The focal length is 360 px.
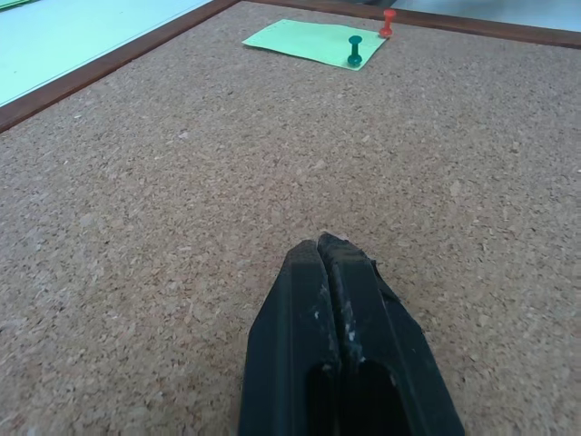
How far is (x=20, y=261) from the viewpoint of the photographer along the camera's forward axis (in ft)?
0.367

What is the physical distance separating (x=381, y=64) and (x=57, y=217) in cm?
16.8

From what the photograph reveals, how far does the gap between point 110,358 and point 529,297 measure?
0.113 m

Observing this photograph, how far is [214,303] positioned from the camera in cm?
9.9

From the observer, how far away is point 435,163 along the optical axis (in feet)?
0.438

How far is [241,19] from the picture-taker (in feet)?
0.783

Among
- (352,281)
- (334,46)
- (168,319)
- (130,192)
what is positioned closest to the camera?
(352,281)

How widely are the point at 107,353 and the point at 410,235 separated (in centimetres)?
9.3

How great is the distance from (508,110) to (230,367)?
15.6 centimetres

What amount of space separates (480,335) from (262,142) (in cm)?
10.3

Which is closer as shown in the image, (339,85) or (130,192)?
(130,192)

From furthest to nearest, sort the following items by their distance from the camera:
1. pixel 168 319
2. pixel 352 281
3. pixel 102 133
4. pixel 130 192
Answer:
pixel 102 133 > pixel 130 192 > pixel 168 319 > pixel 352 281

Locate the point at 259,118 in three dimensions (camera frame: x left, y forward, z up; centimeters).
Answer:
(1.4, 15.8, 4.6)

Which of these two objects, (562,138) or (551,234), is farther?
(562,138)

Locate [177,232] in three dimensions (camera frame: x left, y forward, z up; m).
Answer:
(0.037, 0.116, -0.004)

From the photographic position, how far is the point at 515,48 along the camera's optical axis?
0.638ft

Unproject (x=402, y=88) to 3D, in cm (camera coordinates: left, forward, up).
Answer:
(-5.4, 17.0, 6.5)

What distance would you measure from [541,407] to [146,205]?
0.415 feet

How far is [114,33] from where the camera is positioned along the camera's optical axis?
264mm

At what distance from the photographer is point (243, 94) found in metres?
0.173

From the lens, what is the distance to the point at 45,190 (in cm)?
13.4

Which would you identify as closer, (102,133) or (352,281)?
(352,281)

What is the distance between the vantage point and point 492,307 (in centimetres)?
9.5
